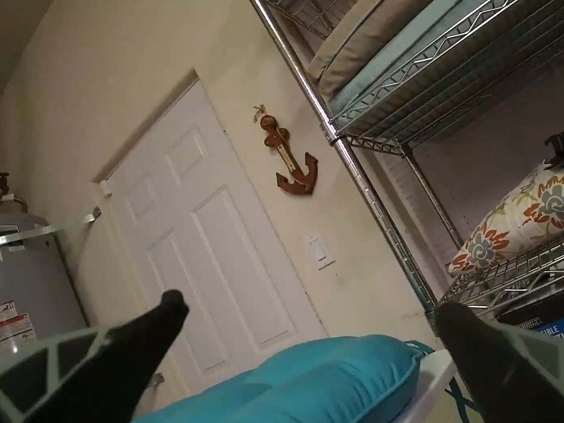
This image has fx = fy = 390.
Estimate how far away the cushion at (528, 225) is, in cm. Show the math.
Physical size ≈ 9.8 cm
Edges: (504, 199), (544, 242)
Size in pixels = √((544 − 504)² + (242 − 199)²) = 59 px
Distance = focal length × physical size ÷ size in pixels = 390 × 9.8 ÷ 59 = 64.8 cm
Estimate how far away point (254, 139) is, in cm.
138.4
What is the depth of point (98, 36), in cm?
183.0
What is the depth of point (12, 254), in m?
1.690
